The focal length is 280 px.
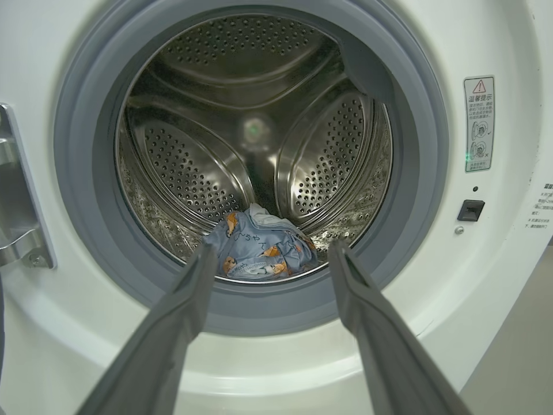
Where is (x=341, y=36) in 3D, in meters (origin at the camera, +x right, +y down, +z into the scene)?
(0.052, -0.138, 0.223)

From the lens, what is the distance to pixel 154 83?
508 millimetres

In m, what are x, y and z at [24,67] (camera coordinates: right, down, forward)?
(-0.172, -0.096, 0.185)

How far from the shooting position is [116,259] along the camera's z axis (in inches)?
10.18

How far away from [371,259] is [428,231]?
0.212 feet

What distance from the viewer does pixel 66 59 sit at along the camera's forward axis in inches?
7.34

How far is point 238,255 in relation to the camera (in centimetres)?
41.1

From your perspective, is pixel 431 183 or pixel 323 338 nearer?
pixel 431 183

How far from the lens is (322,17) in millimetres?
188

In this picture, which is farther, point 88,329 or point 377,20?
point 88,329

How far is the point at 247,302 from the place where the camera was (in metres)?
0.330

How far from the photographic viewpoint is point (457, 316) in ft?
1.023

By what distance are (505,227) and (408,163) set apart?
11.6cm

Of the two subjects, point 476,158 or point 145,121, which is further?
point 145,121

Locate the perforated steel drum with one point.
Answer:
(258, 114)

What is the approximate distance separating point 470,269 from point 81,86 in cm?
38.6

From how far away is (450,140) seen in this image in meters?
0.241

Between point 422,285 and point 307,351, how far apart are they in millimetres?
152
